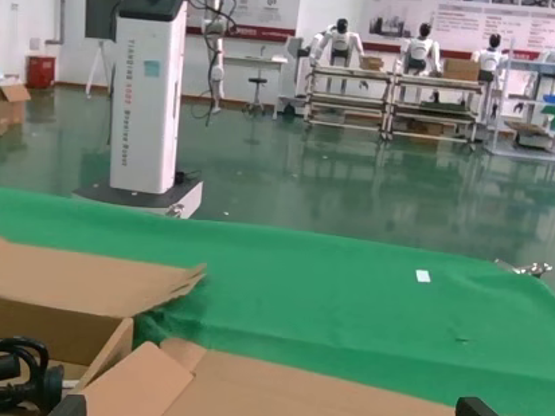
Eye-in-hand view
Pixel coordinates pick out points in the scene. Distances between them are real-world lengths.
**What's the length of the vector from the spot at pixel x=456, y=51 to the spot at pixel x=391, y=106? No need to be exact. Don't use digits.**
One hundred twenty-one centimetres

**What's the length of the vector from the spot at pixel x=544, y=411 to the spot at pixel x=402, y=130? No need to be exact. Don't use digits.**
Six hundred one centimetres

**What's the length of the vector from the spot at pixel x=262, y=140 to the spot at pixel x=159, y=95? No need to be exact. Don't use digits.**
Two hundred ninety-five centimetres

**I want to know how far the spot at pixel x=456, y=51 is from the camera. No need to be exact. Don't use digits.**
Six hundred forty-eight centimetres

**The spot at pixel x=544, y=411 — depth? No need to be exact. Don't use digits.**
Forty-eight centimetres

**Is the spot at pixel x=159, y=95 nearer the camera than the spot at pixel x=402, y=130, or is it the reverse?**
The spot at pixel x=159, y=95

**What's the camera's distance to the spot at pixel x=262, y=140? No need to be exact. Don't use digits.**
Five hundred thirty-seven centimetres

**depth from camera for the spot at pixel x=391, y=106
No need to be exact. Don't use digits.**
Six hundred eight centimetres

